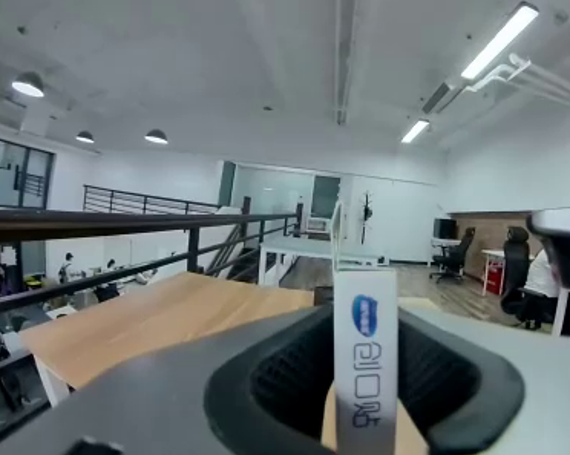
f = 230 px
Question: Looking at this photo, is the spot at (144, 170) farther from the camera than the spot at (425, 2)? True or false?
Answer: true

Question: What's the distance between the spot at (343, 39) and the spot at (472, 34) in meters? Digits only.
Answer: 1.68

Question: Tell me how far into the scene the spot at (343, 39) sits, measured from the camera. Use meters. Digits only.
Answer: 2.41

Question: Tell me the distance from the viewpoint to the spot at (495, 106). Use meters. Digits only.
Answer: 2.42

